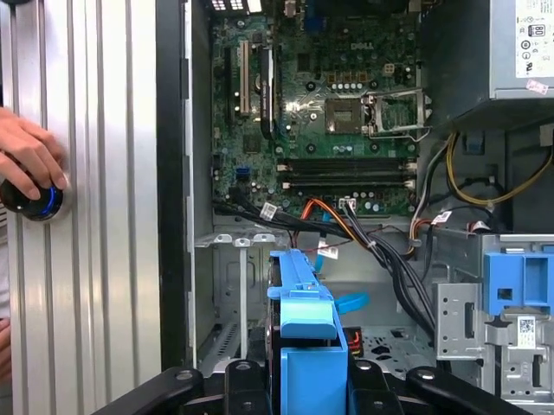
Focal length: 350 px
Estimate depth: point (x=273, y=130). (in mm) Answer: 362 mm or so.
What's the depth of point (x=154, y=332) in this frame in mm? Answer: It's roughly 452 mm from the lens.
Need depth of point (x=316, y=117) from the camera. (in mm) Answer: 412 mm or so.
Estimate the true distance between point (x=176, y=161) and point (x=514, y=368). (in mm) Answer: The distance is about 308 mm.
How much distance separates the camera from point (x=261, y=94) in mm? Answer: About 347 mm.
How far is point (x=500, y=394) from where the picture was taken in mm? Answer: It's 268 mm away.
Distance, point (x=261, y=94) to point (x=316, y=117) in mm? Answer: Roughly 90 mm in a straight line.
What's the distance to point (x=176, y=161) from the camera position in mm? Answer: Looks like 265 mm.
